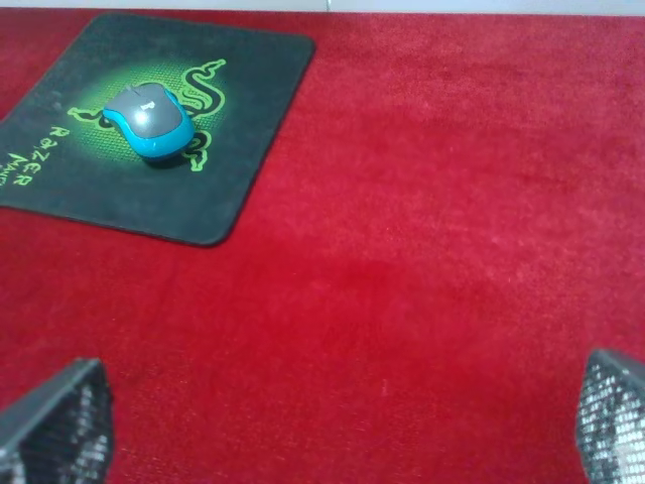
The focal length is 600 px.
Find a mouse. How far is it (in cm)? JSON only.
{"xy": [146, 113], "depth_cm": 50.2}
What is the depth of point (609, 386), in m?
0.108
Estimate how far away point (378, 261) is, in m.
0.445
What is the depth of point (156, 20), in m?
0.665
